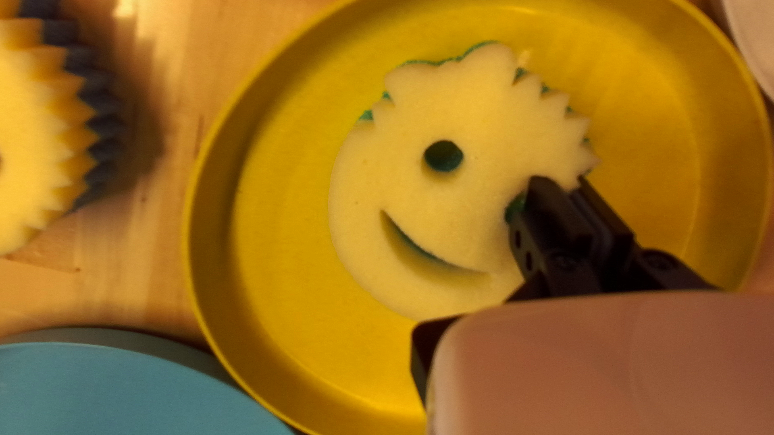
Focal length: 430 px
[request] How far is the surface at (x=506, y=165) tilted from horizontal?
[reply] 13°.
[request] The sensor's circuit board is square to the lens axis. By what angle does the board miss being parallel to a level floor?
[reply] 25°.
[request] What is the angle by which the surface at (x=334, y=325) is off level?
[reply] 1°.
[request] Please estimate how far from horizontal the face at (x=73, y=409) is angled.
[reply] 2°.
